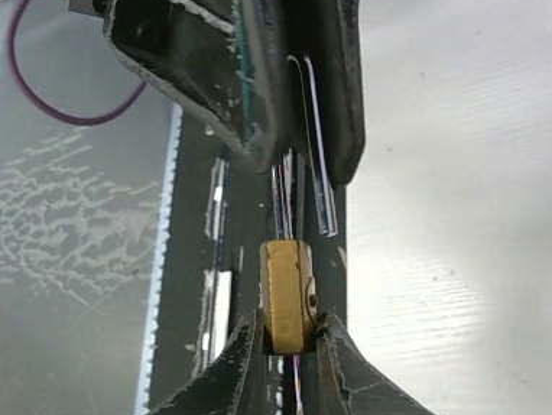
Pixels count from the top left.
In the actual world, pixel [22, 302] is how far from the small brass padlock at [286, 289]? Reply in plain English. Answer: Just about 48.1 centimeters.
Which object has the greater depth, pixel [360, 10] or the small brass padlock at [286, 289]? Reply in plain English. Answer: It's pixel [360, 10].
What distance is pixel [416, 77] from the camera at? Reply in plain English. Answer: Pixel [416, 77] sits about 39.7 centimeters away.
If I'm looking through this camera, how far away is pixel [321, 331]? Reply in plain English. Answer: I'd estimate 12.3 centimeters.
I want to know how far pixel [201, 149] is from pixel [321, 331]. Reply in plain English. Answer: Just about 37.3 centimeters.
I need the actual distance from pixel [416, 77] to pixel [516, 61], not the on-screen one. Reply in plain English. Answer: Just about 6.6 centimeters.
